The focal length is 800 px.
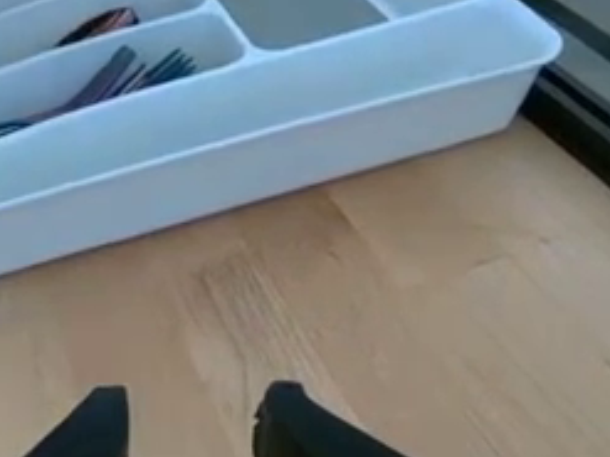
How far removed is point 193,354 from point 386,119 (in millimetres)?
144

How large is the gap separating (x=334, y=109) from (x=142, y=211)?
97 mm

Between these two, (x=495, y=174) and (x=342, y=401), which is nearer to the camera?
(x=342, y=401)

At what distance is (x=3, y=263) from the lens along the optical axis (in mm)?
345

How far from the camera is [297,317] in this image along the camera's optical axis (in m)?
0.34

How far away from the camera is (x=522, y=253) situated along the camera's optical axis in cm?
37.9

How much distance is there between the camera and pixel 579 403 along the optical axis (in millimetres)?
320

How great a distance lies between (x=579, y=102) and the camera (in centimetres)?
43.7

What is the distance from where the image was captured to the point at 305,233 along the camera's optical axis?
38.4 cm

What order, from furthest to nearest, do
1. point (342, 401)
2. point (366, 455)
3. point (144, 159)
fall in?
1. point (144, 159)
2. point (342, 401)
3. point (366, 455)

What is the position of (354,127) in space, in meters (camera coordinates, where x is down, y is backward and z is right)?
(-0.046, -0.385, 0.020)

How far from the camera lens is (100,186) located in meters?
0.34

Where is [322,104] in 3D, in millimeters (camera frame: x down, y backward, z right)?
(-59, -400, 6)

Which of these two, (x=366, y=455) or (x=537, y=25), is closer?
(x=366, y=455)

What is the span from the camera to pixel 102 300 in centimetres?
34.6

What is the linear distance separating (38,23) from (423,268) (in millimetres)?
273

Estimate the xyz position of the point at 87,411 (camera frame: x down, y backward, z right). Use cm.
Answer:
(2.1, -8.9, -2.5)

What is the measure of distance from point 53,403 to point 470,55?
262 millimetres

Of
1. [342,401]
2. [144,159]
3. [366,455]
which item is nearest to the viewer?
[366,455]

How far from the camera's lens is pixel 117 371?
1.044 feet

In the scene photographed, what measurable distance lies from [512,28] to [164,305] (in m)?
0.21

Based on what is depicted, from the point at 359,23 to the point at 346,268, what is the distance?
0.20 metres
